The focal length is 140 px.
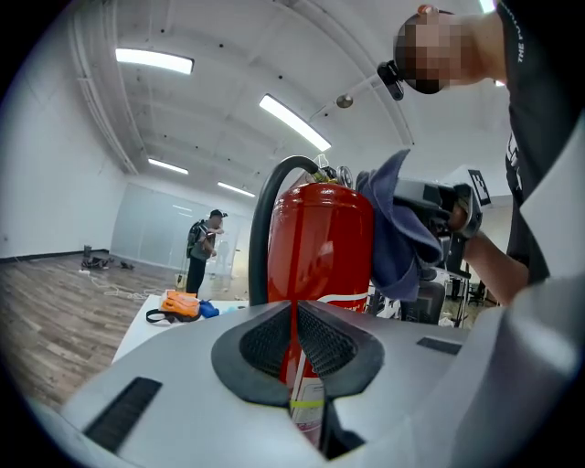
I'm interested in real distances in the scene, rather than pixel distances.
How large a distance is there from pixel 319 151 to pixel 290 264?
11.826ft

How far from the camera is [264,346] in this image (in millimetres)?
70

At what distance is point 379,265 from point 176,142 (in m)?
5.066

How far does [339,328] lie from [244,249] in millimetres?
5295

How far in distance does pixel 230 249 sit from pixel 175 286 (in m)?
2.416

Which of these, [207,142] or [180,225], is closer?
[207,142]

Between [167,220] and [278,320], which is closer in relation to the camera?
[278,320]

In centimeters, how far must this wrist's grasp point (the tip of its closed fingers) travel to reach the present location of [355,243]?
6.6

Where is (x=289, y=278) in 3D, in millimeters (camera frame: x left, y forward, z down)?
(4, 119, 40)

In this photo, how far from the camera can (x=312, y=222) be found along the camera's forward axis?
0.123 m

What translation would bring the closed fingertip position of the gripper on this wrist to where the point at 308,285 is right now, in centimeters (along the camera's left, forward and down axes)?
(-0.5, 0.3, -0.9)

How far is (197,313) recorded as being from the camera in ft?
1.534

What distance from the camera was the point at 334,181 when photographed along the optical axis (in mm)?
165

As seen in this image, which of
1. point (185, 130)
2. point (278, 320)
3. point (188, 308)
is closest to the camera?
point (278, 320)

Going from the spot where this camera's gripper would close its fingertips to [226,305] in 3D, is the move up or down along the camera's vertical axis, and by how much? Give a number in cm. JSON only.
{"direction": "down", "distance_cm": 35.5}

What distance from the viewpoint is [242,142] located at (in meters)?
3.019

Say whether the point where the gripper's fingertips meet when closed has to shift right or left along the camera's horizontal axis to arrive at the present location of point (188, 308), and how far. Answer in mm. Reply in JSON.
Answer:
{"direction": "left", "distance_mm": 429}

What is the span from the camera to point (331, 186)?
0.422 ft

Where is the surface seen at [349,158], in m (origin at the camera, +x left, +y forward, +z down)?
(-1.362, 2.998, -1.815)

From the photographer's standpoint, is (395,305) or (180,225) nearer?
(395,305)

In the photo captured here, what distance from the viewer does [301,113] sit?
2.107m

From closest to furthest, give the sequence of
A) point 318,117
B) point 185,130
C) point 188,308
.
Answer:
point 188,308
point 318,117
point 185,130

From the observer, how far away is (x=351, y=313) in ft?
0.264

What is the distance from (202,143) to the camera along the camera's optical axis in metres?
2.973

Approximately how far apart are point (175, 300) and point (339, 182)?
66.9 centimetres

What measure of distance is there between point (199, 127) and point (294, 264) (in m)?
4.184

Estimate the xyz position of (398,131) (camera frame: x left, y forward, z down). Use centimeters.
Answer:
(-188.2, 177.4, -182.4)
